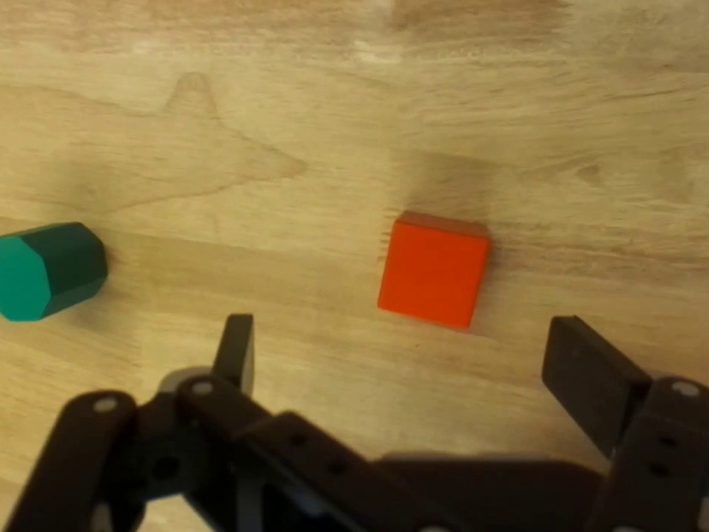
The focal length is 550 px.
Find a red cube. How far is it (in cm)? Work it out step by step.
Position in the image: (434, 274)
Edges: (386, 255), (481, 279)
Apparent size = √((481 − 386)² + (279 − 255)²) = 98 px
Actual size ≈ 3.2 cm
Distance = focal length × actual size / apparent size = 550 × 3.2 / 98 = 18.0 cm
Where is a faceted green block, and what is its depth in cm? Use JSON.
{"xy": [34, 272], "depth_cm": 22.5}
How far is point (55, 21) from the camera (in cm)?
23.8
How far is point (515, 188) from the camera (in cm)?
20.0
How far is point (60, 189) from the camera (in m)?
0.258
